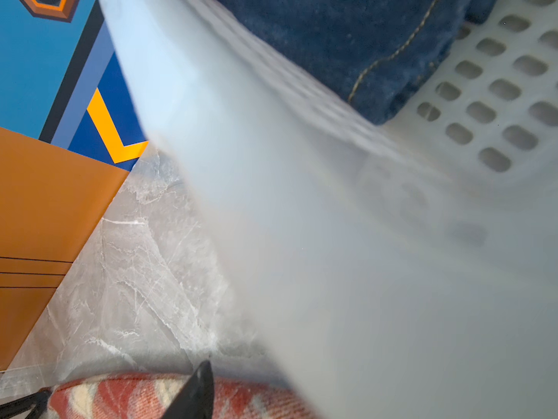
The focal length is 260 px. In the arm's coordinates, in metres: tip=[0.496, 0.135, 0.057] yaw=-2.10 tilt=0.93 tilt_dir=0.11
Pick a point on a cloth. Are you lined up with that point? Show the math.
Cloth: at (372, 47)
Going straight down, the gripper lands at: (326, 352)
Gap right in the picture ≈ 0.045 m
Gap up in the picture ≈ 0.106 m
Picture right, in the arm's axes = (cos(yaw), sin(yaw)) = (cos(-2.10), sin(-2.10)) = (-0.505, -0.863)
Picture up, in the arm's axes = (-sin(yaw), cos(yaw)) = (0.863, -0.505)
Move = gap right * picture right + gap up * picture up = 0.045 * (-0.505, -0.863) + 0.106 * (0.863, -0.505) = (0.069, -0.092) m
Target = tip + move = (0.496, 0.135) + (0.069, -0.092) = (0.565, 0.043) m
Distance to move = sqrt(0.069^2 + (-0.092)^2) = 0.115 m
Lined up (within 0.02 m)? 0.115 >= 0.02, so no
